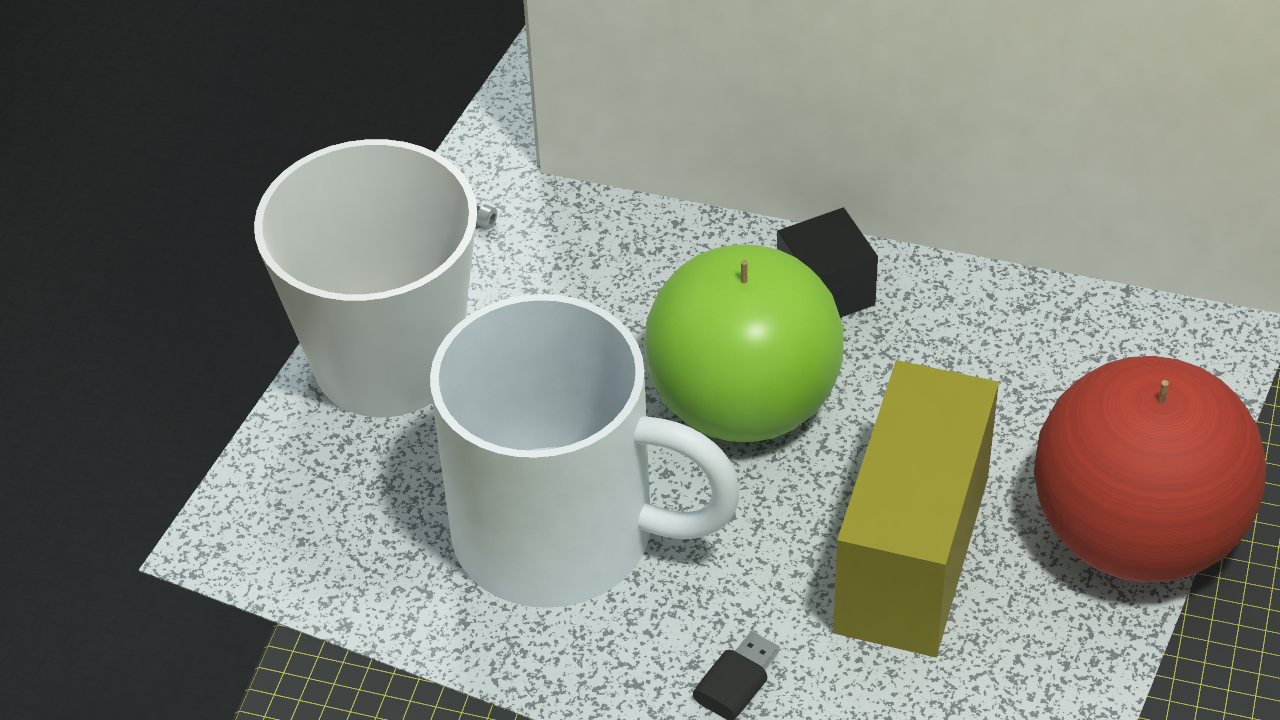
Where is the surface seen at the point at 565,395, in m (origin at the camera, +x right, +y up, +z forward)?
(-0.028, -0.013, 1.001)

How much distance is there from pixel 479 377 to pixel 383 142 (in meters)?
0.108

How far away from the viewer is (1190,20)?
0.967 meters

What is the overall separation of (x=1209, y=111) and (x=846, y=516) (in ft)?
0.697

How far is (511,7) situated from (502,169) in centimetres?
121.4

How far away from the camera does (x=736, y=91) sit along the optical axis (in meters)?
1.059

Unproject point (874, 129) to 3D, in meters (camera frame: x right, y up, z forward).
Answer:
(0.092, 0.091, 1.053)

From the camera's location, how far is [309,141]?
2.221 meters

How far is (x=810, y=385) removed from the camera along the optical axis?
3.254 ft

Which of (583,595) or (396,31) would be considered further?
(396,31)

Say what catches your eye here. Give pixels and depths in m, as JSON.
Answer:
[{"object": "cup", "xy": [370, 246], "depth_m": 1.056}]

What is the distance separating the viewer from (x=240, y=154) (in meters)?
2.213

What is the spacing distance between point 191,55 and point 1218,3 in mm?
1467

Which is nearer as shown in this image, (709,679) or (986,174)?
(709,679)

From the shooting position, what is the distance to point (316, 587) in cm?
99.0

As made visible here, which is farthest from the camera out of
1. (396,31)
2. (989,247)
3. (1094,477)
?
(396,31)

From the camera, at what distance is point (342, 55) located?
228.8cm

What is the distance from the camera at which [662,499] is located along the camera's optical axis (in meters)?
1.013
